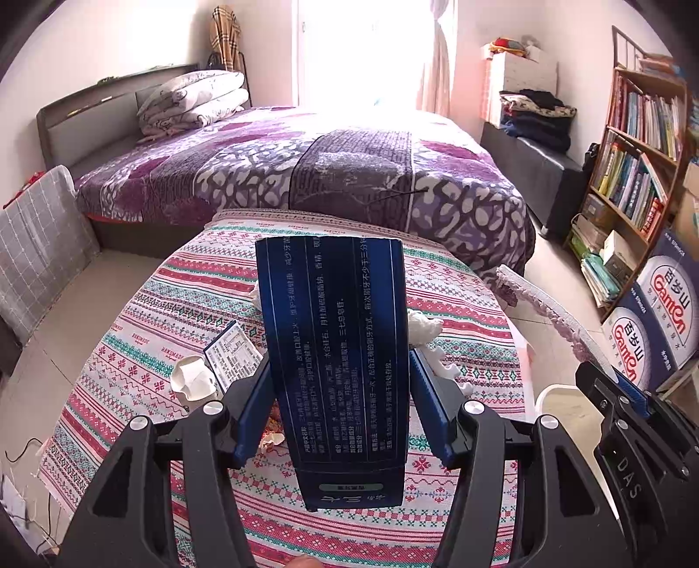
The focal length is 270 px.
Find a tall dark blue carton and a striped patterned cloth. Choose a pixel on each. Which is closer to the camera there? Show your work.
Tall dark blue carton: at (337, 363), depth ≈ 10.0 cm
Striped patterned cloth: at (144, 332), depth ≈ 31.1 cm
Compare the depths: 10.0 < 31.1
Closer: tall dark blue carton
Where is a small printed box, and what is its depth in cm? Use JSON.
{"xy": [234, 354], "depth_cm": 26.2}
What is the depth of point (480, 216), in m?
0.488
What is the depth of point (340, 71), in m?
1.905
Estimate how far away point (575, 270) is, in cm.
87.3
